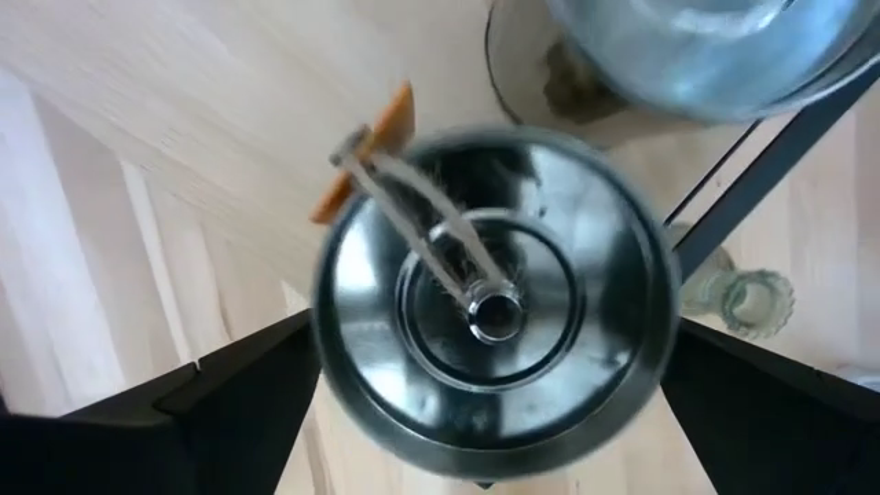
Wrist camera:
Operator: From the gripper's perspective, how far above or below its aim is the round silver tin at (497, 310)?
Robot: Estimate: 1.8 cm up.
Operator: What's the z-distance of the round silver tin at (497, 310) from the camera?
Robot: Somewhere near 8.1 cm.
